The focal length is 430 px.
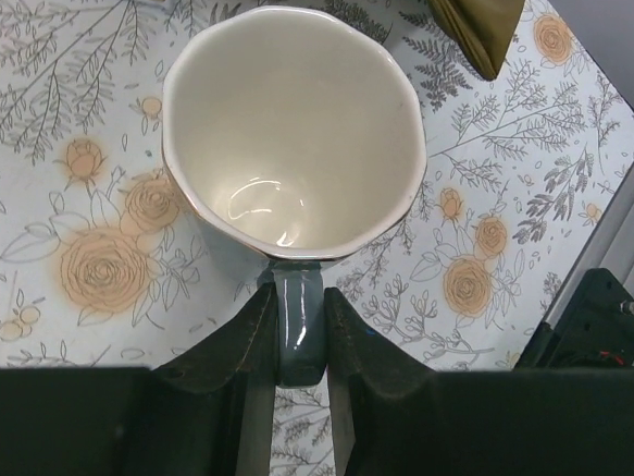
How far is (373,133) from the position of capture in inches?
5.73

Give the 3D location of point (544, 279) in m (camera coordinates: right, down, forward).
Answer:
(0.165, 0.030, 0.312)

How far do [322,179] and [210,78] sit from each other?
0.182 feet

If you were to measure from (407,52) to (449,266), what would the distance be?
0.477ft

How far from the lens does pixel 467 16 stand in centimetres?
18.7

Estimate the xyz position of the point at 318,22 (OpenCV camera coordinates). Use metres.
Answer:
(0.000, -0.067, 0.133)

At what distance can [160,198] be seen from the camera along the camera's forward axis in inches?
8.67

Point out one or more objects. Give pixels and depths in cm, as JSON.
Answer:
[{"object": "brown paper bag", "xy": [472, 17], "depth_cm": 18.7}, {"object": "looped handle", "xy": [299, 322], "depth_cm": 12.3}]

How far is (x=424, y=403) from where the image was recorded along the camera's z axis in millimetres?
33

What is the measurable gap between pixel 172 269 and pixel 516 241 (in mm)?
234

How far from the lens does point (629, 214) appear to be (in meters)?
0.35

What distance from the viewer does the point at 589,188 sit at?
1.115 ft

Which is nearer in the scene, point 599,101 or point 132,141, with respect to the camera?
point 132,141

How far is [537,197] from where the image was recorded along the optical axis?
318 millimetres

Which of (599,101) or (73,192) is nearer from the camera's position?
(73,192)

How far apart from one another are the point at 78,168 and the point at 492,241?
25.9cm

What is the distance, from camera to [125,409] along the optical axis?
3.1 cm

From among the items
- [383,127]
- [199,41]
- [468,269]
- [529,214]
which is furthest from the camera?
[529,214]
